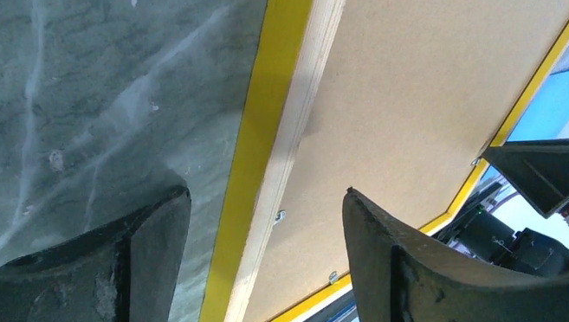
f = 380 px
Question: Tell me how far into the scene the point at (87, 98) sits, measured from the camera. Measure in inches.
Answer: 4.1 inches

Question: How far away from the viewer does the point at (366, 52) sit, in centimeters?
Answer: 16.6 centimeters

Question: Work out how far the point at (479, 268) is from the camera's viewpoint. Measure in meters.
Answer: 0.073 meters

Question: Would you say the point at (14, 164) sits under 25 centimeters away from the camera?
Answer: Yes

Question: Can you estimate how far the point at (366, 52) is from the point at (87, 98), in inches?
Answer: 4.5 inches

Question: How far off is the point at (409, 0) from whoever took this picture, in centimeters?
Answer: 16.5 centimeters

